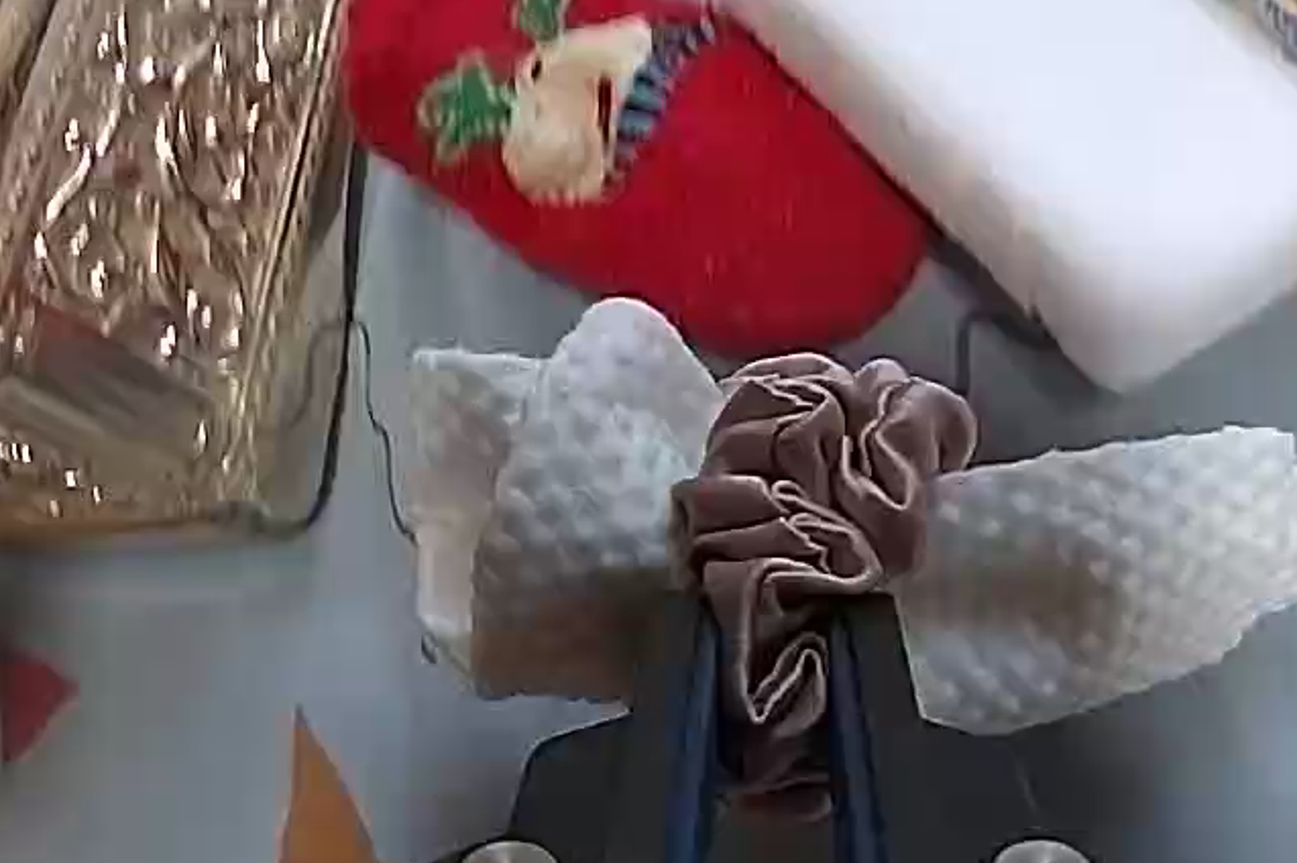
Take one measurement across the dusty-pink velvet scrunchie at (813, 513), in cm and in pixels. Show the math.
Real size ≈ 2.2 cm
Edge pixels: (674, 494), (867, 597)
Size in pixels = √((867 − 674)² + (597 − 494)²) = 219 px
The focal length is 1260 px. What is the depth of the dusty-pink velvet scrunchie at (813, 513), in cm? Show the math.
Distance from the camera = focal length × real size ÷ size in pixels = 1260 × 2.2 ÷ 219 = 12.7 cm
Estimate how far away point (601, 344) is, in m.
0.130
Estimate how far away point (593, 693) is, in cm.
13.1
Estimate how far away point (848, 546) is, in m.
0.118
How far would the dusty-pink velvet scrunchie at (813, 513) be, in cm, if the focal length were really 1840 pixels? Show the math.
Distance from the camera = focal length × real size ÷ size in pixels = 1840 × 2.2 ÷ 219 = 18.5 cm
